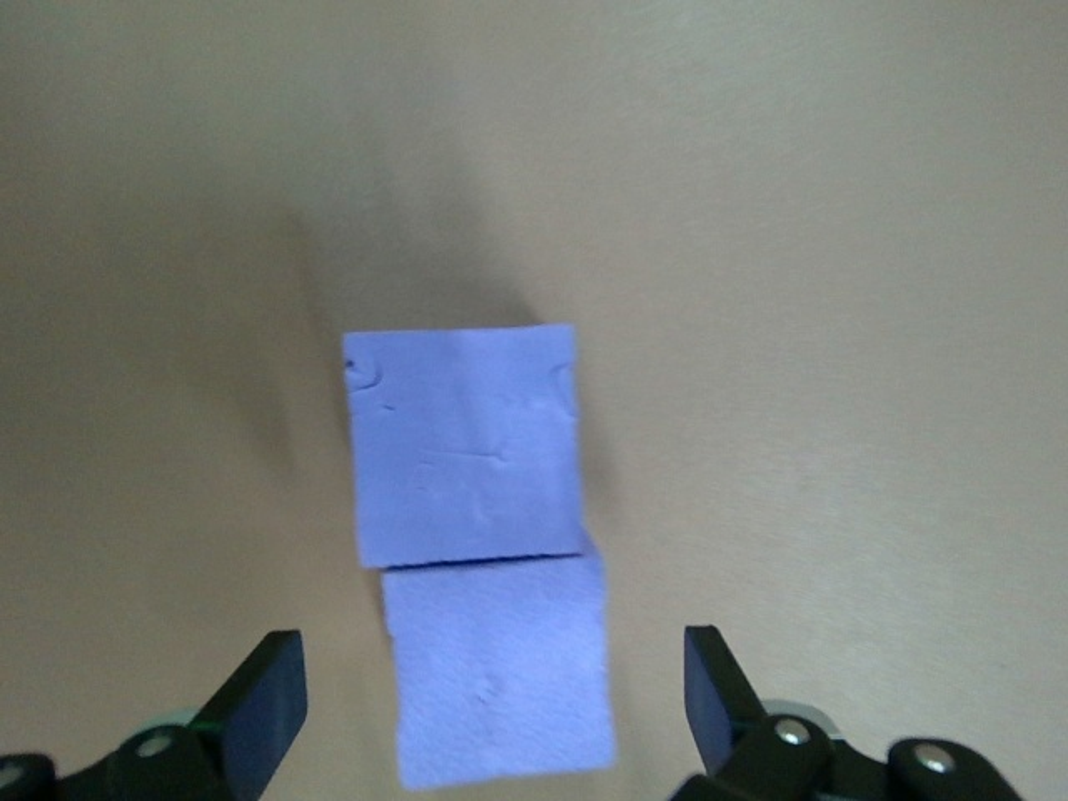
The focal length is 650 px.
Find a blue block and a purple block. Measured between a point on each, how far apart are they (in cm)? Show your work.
Blue block: pixel (464, 416), depth ≈ 16.7 cm
Purple block: pixel (498, 641), depth ≈ 16.9 cm
Difference across the image ≈ 6.0 cm
Depth difference = 16.9 - 16.7 = 0.2 cm
Total distance = √(difference across the image² + depth difference²) = √(6.0² + 0.2²) = 6.0 cm
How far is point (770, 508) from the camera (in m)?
0.227
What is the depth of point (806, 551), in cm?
22.7
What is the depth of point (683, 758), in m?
0.234
